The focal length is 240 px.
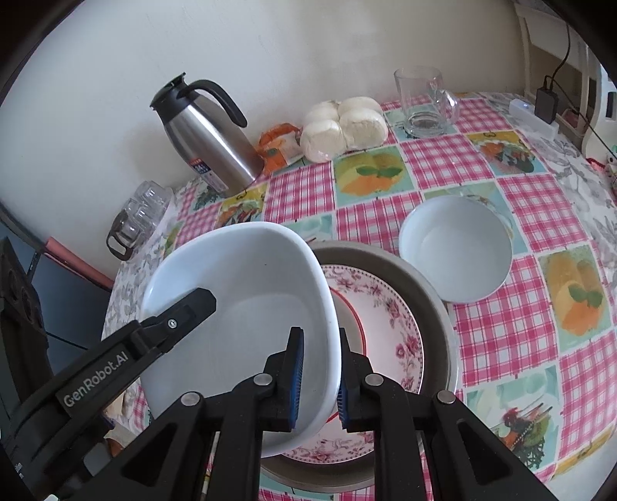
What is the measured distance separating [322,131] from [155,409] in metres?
0.394

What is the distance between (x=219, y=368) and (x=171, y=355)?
0.035 meters

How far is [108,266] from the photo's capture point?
3.546 feet

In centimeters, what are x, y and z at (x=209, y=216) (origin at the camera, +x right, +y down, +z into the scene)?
(-21.7, -11.7, 45.9)

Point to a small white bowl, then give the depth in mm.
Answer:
(455, 247), 213 mm

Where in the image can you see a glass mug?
(424,100)

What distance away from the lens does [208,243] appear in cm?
12.7

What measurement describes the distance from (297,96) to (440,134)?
33.7 centimetres

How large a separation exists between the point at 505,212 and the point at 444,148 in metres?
0.149

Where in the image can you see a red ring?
(362, 334)

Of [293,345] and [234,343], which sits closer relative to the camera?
[293,345]

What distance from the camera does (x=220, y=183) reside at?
1.410ft

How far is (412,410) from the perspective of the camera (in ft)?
0.216

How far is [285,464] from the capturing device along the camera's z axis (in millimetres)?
157

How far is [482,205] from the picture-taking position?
0.615 feet

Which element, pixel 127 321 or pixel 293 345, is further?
pixel 127 321

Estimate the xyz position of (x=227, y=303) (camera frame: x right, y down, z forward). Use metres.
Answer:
(-0.059, 0.022, 0.158)

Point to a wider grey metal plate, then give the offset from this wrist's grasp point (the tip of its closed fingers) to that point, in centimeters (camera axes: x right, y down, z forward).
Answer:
(432, 305), offset (9.4, -1.0, 4.1)

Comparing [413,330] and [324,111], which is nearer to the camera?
[413,330]

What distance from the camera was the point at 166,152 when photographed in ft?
1.758

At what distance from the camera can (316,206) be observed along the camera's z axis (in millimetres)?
348
